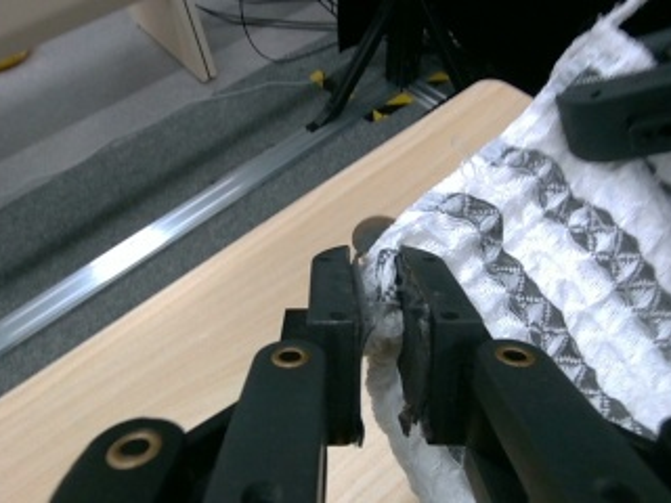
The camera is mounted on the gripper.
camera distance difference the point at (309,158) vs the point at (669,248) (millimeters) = 1209
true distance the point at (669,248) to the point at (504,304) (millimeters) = 58
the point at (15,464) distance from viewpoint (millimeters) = 319
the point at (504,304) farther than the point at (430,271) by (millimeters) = 29
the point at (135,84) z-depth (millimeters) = 1566
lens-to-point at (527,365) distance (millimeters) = 64
